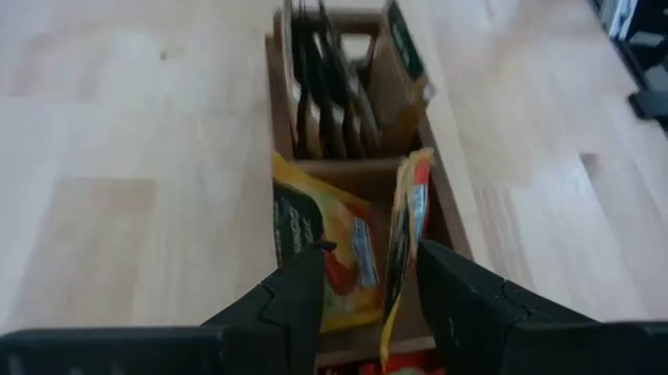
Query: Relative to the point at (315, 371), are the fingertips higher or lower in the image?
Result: higher
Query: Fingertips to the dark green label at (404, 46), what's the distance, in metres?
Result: 0.094 metres
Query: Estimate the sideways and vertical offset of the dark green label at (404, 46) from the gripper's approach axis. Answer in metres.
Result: right 0.020 metres and up 0.065 metres
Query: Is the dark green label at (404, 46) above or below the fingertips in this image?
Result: above
